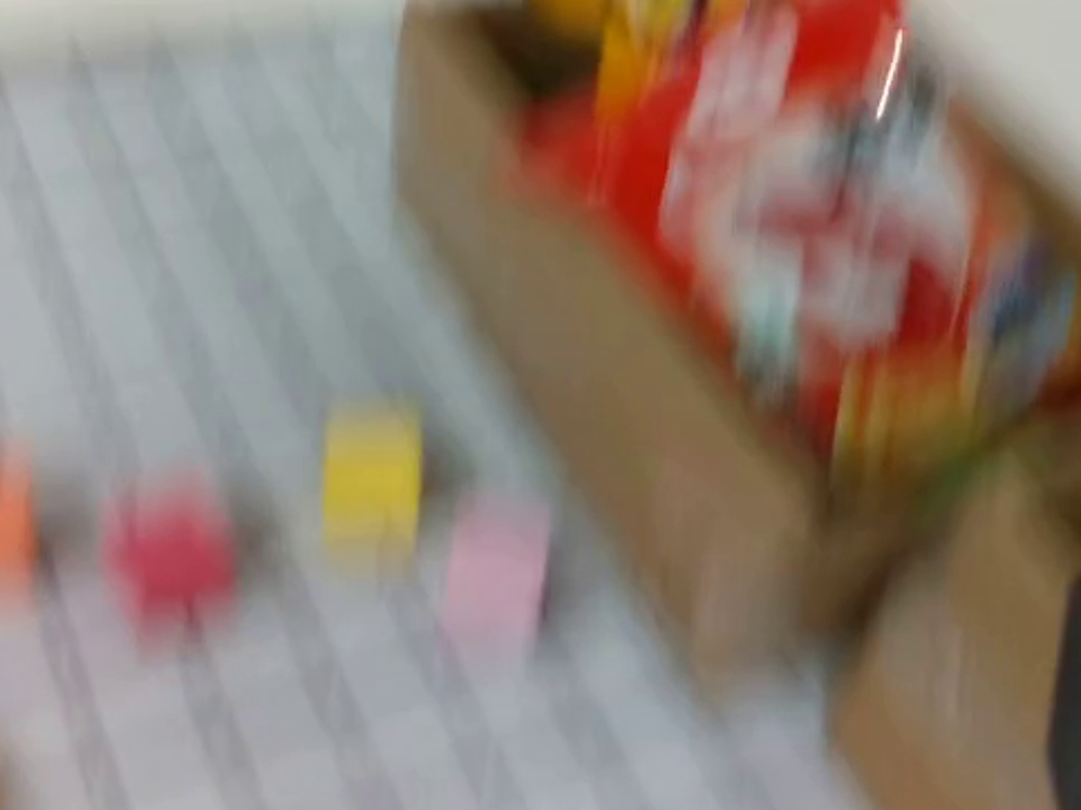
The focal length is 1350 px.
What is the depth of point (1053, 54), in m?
0.642
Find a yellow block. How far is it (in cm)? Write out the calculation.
Location: (370, 446)
Edges: (326, 475), (422, 480)
Span in the image = sqrt((422 - 326)**2 + (480 - 475)**2) = 96 px
Real span ~ 3.7 cm
Distance = focal length * real span / span in the image = 1350 * 3.7 / 96 = 52.0 cm
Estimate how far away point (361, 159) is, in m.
0.671
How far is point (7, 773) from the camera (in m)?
0.442
